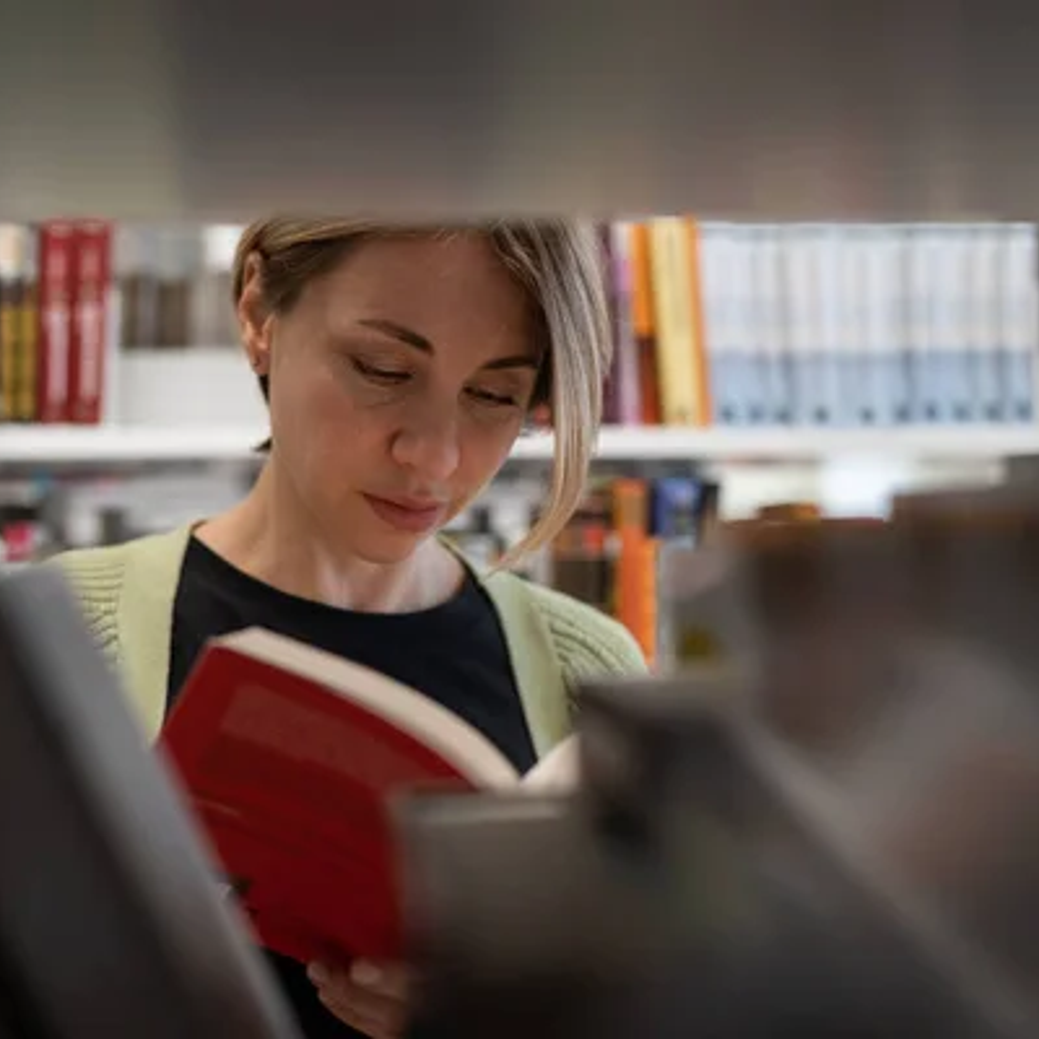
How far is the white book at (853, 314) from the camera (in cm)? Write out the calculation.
Edges: (846, 228), (858, 424)
True size ≈ 30.9 cm
Size in the image = √((858 − 846)² + (424 − 228)²) = 196 px
Focal length ≈ 1350 px
Distance = focal length × true size ÷ size in the image = 1350 × 30.9 ÷ 196 = 212.8 cm
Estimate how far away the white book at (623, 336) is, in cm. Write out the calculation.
Edges: (622, 223), (624, 424)
True size ≈ 31.9 cm
Size in the image = √((624 − 622)² + (424 − 223)²) = 201 px
Distance = focal length × true size ÷ size in the image = 1350 × 31.9 ÷ 201 = 214.3 cm
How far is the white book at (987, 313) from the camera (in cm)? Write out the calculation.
Edges: (981, 228), (987, 421)
True size ≈ 30.8 cm
Size in the image = √((987 − 981)² + (421 − 228)²) = 193 px
Distance = focal length × true size ÷ size in the image = 1350 × 30.8 ÷ 193 = 215.4 cm
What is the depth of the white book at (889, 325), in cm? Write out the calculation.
Edges: (881, 227), (889, 424)
True size ≈ 31.2 cm
Size in the image = √((889 − 881)² + (424 − 227)²) = 197 px
Distance = focal length × true size ÷ size in the image = 1350 × 31.2 ÷ 197 = 213.8 cm
